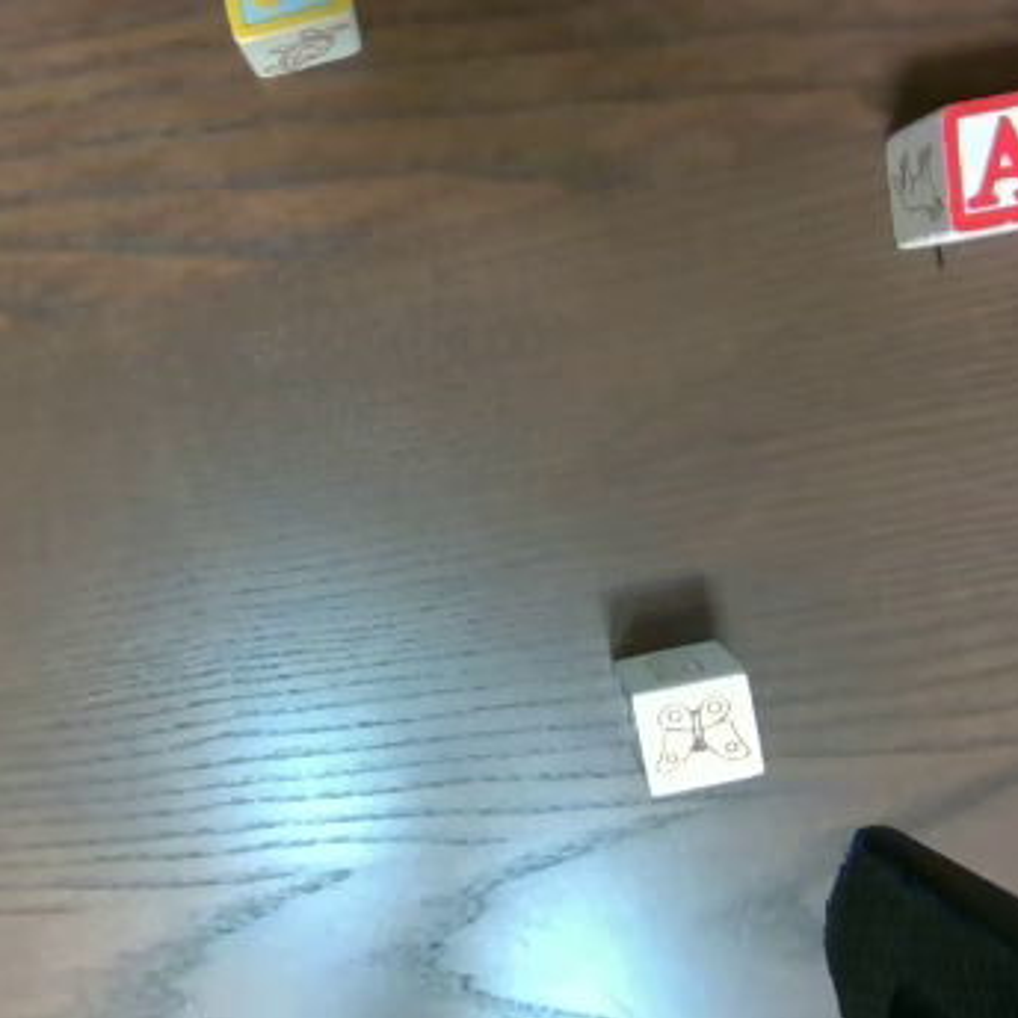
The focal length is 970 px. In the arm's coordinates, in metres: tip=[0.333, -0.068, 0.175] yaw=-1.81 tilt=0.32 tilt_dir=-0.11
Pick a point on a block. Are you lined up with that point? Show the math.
Block: pixel (685, 682)
Spot straight below the gripper: (407, 563)
Gap right in the picture ≈ 0.072 m
Gap up in the picture ≈ -0.025 m
Picture right, in the arm's axes = (cos(yaw), sin(yaw)) = (cos(-1.81), sin(-1.81)) = (-0.237, -0.972)
Picture up, in the arm's axes = (-sin(yaw), cos(yaw)) = (0.972, -0.237)
Move = gap right × picture right + gap up × picture up = 0.072 × (-0.237, -0.972) + (-0.025) × (0.972, -0.237) = (-0.041, -0.064) m
New position = tip + move = (0.333, -0.068) + (-0.041, -0.064) = (0.292, -0.132) m
Distance to move = √((-0.041)² + (-0.064)²) = 0.076 m
Lined up (within 0.02 m)? 0.076 ≥ 0.02, so no
